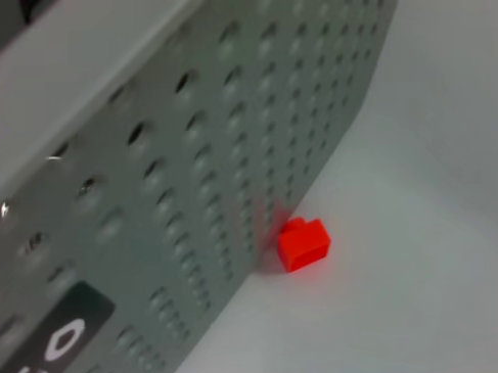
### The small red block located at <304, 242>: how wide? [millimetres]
17 mm

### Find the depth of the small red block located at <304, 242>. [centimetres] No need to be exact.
20 cm

